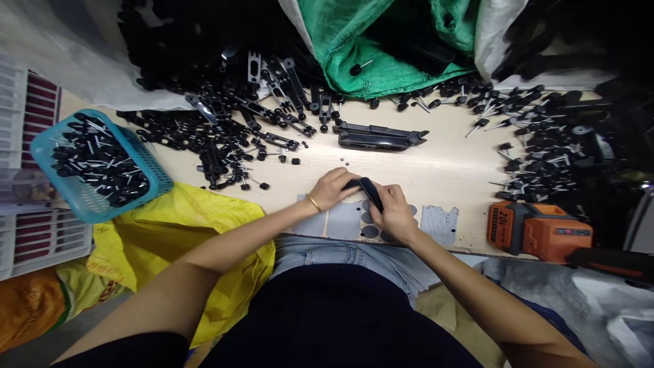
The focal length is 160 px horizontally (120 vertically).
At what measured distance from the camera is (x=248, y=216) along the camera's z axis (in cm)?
32.1

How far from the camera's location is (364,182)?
0.287m

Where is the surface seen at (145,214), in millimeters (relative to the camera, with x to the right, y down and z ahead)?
(-395, 82, 352)

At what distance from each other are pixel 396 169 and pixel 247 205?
31.3 cm

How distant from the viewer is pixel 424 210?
312mm

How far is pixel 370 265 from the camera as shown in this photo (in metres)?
0.306

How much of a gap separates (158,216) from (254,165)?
260 mm

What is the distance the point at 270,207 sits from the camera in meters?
0.336

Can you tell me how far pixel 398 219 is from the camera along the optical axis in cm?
25.3

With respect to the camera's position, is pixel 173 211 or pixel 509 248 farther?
pixel 173 211

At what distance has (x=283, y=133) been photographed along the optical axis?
32.6 centimetres

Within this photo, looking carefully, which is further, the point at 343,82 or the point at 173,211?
the point at 173,211

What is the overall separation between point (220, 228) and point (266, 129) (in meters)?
0.275

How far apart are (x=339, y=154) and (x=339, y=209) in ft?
0.476

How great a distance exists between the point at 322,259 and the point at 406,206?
20.1 centimetres

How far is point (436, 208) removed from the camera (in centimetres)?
31.1

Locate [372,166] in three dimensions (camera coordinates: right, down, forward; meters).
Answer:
(0.093, -0.052, 0.318)

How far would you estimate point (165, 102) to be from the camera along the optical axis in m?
0.302

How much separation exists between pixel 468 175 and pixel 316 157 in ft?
0.970

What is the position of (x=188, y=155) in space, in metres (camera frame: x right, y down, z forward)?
(-0.295, -0.088, 0.345)
